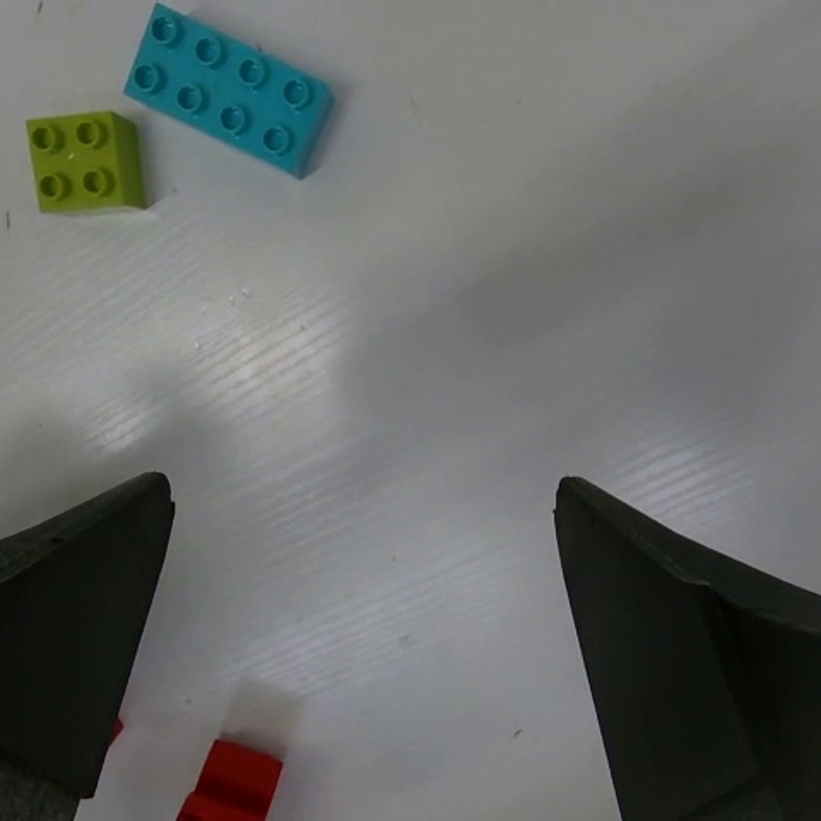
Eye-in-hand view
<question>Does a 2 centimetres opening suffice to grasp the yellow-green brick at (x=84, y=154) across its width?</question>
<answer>Nope</answer>
